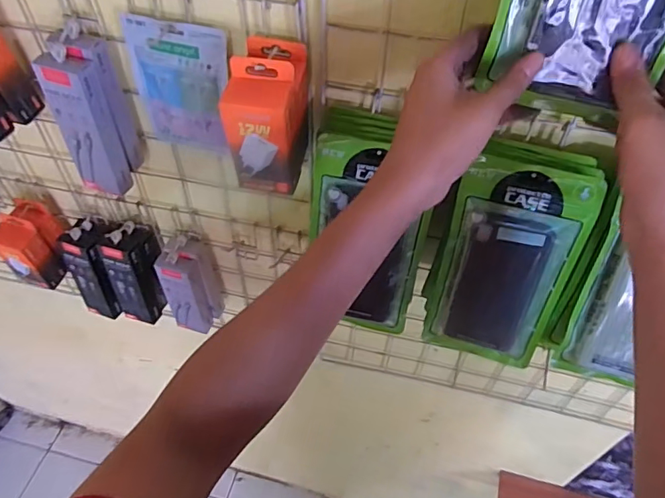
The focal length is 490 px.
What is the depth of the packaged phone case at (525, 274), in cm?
46.3
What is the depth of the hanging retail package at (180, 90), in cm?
49.4
